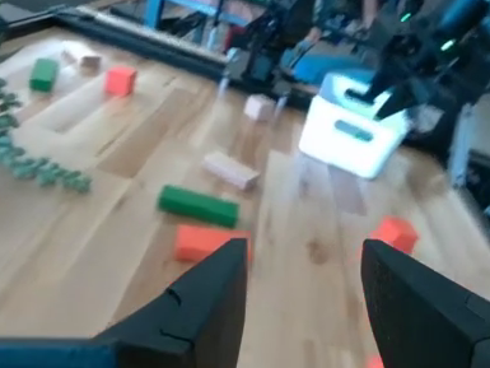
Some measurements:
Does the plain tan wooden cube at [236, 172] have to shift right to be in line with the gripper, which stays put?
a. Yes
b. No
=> a.
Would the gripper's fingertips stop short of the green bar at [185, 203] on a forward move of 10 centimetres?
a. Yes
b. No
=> a.
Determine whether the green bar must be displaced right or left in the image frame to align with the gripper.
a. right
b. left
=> a.
